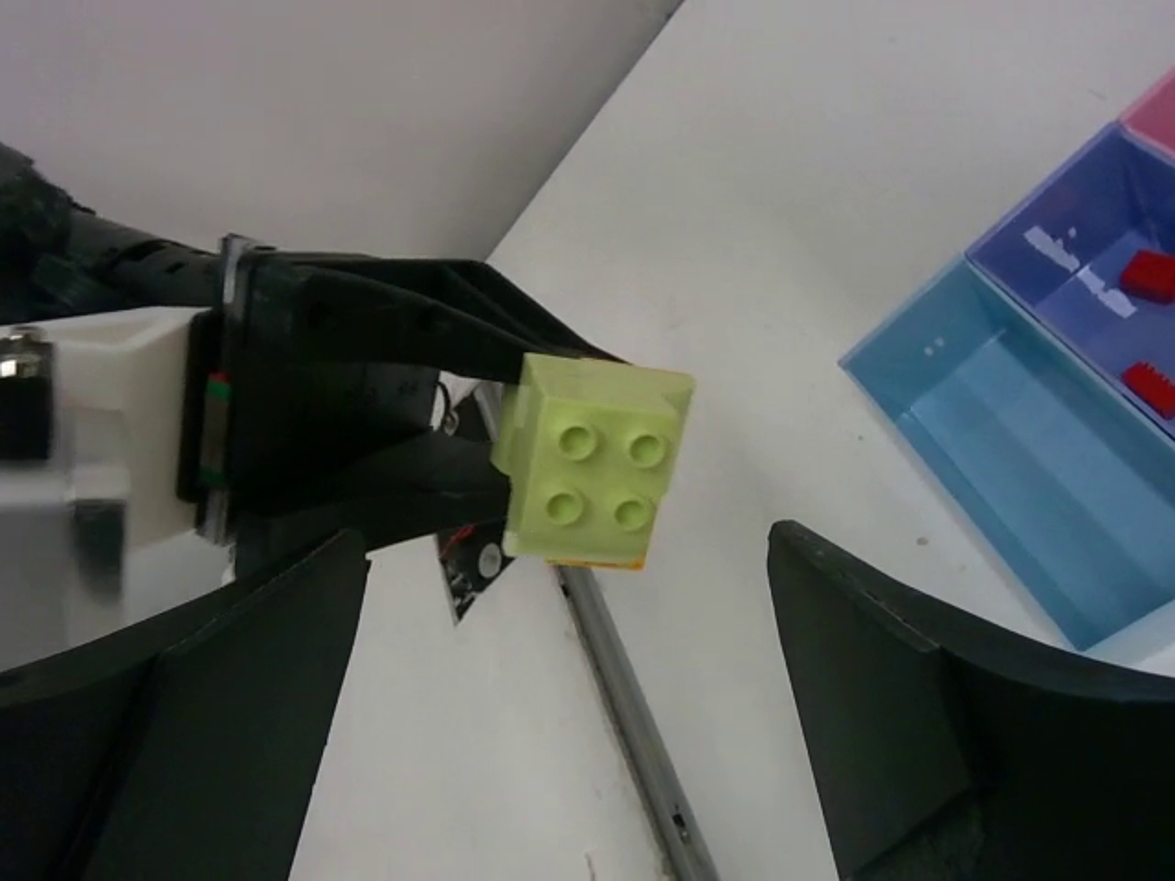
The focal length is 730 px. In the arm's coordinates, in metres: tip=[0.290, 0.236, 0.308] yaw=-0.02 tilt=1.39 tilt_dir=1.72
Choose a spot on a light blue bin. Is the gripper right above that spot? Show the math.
Light blue bin: at (1058, 468)
Going straight down, the gripper lands at: (1000, 676)
Offset right in the image ~ 0.049 m
Offset up in the image ~ 0.089 m
Image right, in the arm's axes = (cos(yaw), sin(yaw)) = (cos(-0.02), sin(-0.02)) = (1.000, -0.020)
Image up, in the arm's axes = (-sin(yaw), cos(yaw)) = (0.020, 1.000)
Move = offset right * image right + offset up * image up = 0.049 * (1.000, -0.020) + 0.089 * (0.020, 1.000) = (0.051, 0.088) m
New position = tip + move = (0.290, 0.236) + (0.051, 0.088) = (0.341, 0.324) m
Length of the move = sqrt(0.051**2 + 0.088**2) = 0.102 m
Lined up (within 0.02 m)? 0.102 >= 0.02, so no
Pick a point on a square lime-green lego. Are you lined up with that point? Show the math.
Square lime-green lego: at (590, 435)
Going straight down, the gripper lands at: (1000, 676)
Offset right in the image ~ 0.004 m
Offset up in the image ~ 0.024 m
Image right, in the arm's axes = (cos(yaw), sin(yaw)) = (cos(-0.02), sin(-0.02)) = (1.000, -0.020)
Image up, in the arm's axes = (-sin(yaw), cos(yaw)) = (0.020, 1.000)
Move = offset right * image right + offset up * image up = 0.004 * (1.000, -0.020) + 0.024 * (0.020, 1.000) = (0.004, 0.024) m
New position = tip + move = (0.290, 0.236) + (0.004, 0.024) = (0.294, 0.260) m
Length of the move = sqrt(0.004**2 + 0.024**2) = 0.024 m
Lined up (within 0.02 m)? 0.024 >= 0.02, so no
